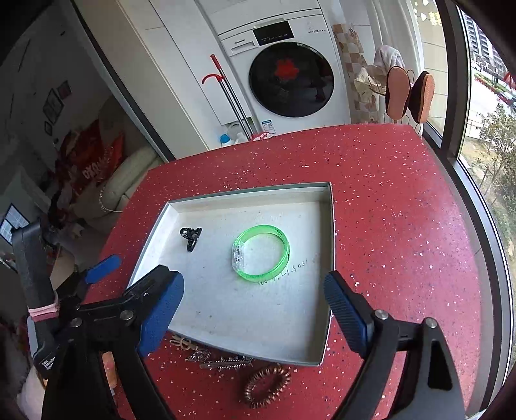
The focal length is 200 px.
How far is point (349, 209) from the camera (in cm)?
24.7
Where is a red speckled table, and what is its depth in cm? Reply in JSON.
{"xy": [402, 226], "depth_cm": 19.9}
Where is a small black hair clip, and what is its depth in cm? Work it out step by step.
Location: (190, 238)
Edge pixels: (190, 227), (190, 252)
Apparent size = 252 − 227 = 25 px
Actual size ≈ 3.8 cm
Depth = focal length × actual size / apparent size = 200 × 3.8 / 25 = 30.4 cm
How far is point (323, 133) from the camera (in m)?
0.368
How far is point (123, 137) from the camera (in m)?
1.268
